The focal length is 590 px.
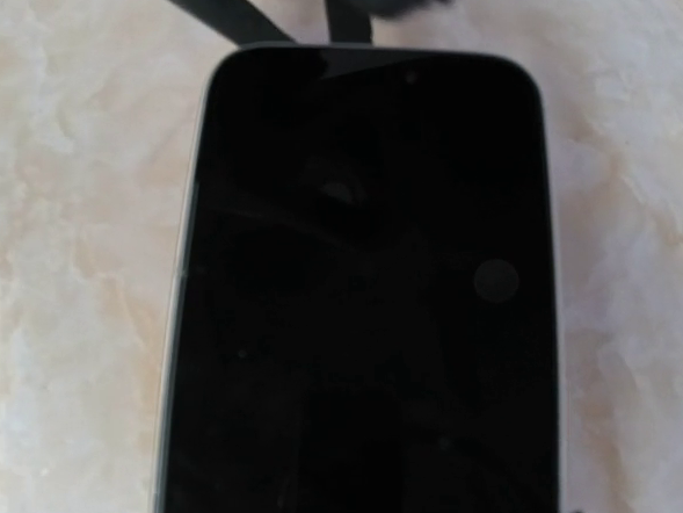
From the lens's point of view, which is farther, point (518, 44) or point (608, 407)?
point (518, 44)

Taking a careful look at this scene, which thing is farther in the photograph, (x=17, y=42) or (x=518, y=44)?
(x=518, y=44)

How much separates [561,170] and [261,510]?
179mm

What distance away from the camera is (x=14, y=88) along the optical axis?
0.212 meters

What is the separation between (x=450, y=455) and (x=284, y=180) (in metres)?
0.058

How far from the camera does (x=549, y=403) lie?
0.317ft

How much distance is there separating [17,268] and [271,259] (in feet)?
0.401

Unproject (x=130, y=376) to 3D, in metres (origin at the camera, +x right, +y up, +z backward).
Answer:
(-0.064, -0.037, -0.173)

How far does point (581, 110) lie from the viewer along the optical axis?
23.6 centimetres

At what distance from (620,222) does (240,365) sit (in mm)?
173

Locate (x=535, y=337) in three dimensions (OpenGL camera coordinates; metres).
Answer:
(0.034, -0.014, -0.100)

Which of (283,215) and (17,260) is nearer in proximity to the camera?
(283,215)

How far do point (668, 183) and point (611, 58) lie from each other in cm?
6.8

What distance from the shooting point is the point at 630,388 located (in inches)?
7.40

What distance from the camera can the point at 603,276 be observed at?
20.4 centimetres

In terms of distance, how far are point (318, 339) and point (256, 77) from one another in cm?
5.5

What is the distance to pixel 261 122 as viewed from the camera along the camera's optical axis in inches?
4.50

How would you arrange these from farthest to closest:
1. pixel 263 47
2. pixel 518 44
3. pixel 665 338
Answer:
pixel 518 44
pixel 665 338
pixel 263 47

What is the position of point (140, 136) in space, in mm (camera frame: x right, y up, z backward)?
(-74, 44, -208)

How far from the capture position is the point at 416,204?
0.356 ft

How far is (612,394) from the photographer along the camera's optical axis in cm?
18.7

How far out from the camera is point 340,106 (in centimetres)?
11.5

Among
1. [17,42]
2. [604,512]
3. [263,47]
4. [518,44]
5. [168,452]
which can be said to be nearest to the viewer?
[168,452]
